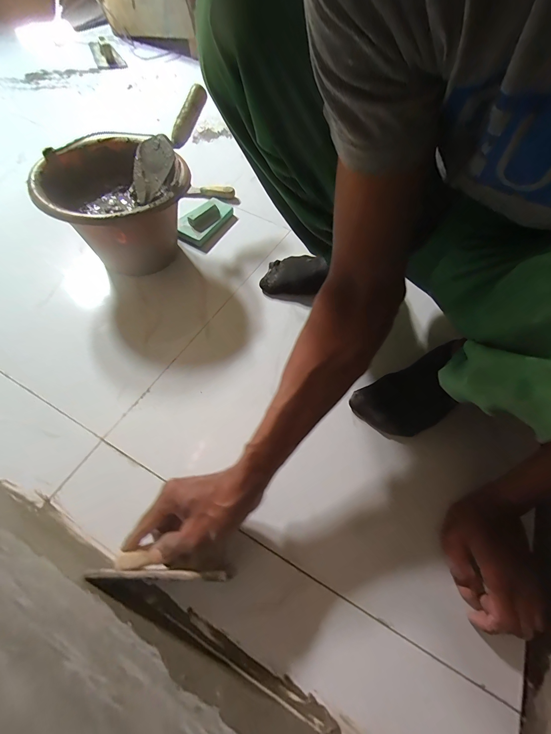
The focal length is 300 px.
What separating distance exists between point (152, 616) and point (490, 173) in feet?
1.721

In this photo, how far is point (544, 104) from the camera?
0.544 ft

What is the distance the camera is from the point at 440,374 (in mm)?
395

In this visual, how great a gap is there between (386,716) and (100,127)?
1982 millimetres

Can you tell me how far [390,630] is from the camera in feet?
1.169

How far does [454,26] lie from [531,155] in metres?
0.088

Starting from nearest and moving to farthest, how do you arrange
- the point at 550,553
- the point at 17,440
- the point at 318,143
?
1. the point at 318,143
2. the point at 550,553
3. the point at 17,440

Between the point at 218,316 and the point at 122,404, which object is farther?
the point at 218,316

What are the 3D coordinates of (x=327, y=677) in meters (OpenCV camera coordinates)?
(0.057, 0.342, 0.330)

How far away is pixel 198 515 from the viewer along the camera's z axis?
0.307m

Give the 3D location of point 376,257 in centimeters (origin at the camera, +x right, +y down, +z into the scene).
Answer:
(10.4, -11.3, 30.9)

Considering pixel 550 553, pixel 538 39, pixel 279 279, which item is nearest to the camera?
pixel 538 39

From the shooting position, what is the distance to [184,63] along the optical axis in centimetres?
132.0

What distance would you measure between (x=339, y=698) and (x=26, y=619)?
0.325 meters

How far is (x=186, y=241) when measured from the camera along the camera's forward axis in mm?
651

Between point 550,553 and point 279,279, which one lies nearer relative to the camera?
point 550,553

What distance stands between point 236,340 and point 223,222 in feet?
1.078

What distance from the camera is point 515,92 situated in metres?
0.166

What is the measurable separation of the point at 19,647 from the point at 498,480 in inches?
19.62

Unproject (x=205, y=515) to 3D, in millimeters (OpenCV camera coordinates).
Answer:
(-71, 152, 307)

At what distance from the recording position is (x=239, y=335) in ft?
1.821

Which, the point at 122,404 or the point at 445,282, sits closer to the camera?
the point at 445,282

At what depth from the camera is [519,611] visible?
0.338 m
